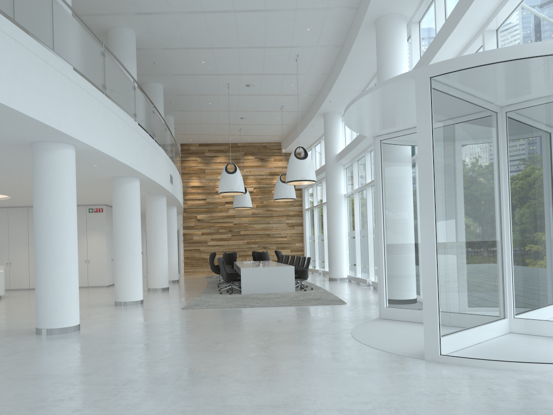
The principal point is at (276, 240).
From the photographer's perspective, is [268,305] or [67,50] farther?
[268,305]

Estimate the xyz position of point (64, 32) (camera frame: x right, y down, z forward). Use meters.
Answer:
(-3.28, -3.21, 7.40)

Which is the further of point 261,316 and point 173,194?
point 173,194

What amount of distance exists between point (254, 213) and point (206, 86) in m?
9.49

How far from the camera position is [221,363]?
5.35m

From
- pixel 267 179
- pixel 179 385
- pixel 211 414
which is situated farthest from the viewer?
pixel 267 179

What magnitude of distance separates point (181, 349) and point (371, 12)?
7992 mm

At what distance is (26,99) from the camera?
621cm

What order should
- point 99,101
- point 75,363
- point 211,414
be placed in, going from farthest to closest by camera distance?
point 99,101
point 75,363
point 211,414

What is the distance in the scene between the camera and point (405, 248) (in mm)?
7845

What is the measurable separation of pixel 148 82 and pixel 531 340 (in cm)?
1394

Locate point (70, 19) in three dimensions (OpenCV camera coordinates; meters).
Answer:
(-3.28, -3.51, 7.62)

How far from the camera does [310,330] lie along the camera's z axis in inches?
288

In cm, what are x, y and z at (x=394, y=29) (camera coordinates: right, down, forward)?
(250, -447, 1013)

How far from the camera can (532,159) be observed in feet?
15.3

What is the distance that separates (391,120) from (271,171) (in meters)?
17.7

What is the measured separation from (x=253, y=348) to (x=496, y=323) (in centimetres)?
287

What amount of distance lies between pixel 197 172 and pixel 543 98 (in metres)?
20.9

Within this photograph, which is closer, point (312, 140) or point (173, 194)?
point (173, 194)

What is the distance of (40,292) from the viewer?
7.66 meters

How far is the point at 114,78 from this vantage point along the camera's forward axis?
953 centimetres

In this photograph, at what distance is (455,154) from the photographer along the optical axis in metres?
4.99

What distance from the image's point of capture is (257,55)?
13486mm
